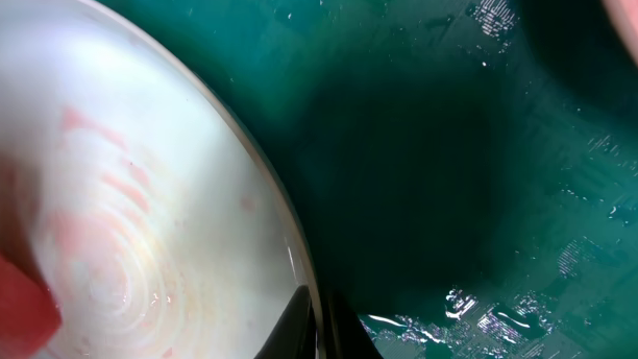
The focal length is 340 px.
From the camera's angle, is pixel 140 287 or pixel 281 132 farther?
pixel 140 287

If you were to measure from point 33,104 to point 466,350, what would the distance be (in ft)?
0.493

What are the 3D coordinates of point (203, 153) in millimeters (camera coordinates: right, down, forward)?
(-33, -7, 96)

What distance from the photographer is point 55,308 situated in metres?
0.128

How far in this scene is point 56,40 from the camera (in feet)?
0.328

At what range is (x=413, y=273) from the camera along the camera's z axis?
0.091m

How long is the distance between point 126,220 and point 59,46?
0.183 feet

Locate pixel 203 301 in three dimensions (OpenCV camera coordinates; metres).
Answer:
(-0.037, 0.039, 0.107)

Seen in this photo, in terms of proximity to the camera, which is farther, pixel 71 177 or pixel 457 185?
pixel 71 177

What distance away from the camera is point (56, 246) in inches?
4.71

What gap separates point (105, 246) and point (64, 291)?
31 mm

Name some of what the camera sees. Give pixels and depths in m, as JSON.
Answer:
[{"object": "smeared plate", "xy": [146, 183], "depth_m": 0.103}, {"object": "wet tray floor", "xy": [458, 151], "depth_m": 0.080}]

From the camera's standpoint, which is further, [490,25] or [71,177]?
[71,177]

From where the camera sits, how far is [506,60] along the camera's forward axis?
0.074 m

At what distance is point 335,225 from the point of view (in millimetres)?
93

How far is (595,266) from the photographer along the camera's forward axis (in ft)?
0.257

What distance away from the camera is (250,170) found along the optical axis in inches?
3.71

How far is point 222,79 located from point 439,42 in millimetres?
56
